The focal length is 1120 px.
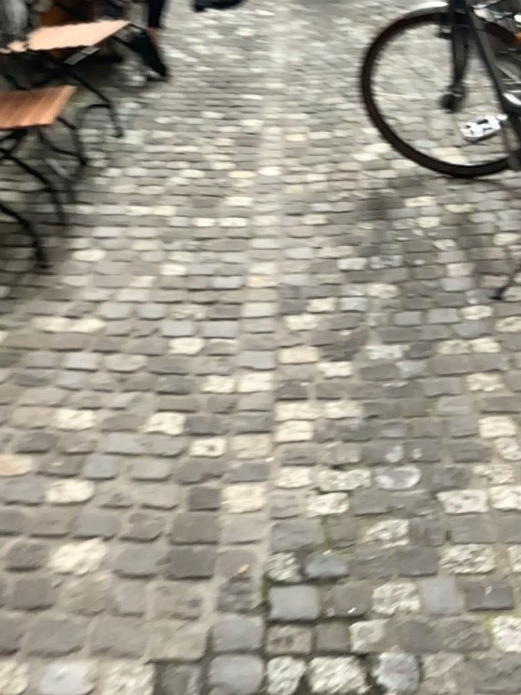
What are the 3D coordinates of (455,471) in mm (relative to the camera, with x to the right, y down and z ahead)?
(433, 275, 2480)

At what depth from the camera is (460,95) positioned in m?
3.88

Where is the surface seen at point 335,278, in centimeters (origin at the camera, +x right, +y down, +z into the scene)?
(23, -22, 349)

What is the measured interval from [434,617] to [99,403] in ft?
3.66

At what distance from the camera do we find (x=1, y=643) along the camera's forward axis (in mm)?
2036

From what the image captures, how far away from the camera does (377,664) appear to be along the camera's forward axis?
1.96 m

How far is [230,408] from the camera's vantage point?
2.80m

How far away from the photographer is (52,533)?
7.68 ft

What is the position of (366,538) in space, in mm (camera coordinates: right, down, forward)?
(218, 394, 2289)

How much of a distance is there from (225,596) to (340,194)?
2272 millimetres

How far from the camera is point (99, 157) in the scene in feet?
15.0

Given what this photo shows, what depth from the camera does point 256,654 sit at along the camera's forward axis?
6.59 ft

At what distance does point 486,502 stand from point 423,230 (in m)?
1.59

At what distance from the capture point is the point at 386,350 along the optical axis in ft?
9.95

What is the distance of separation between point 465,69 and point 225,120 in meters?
1.41

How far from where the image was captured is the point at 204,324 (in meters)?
3.22
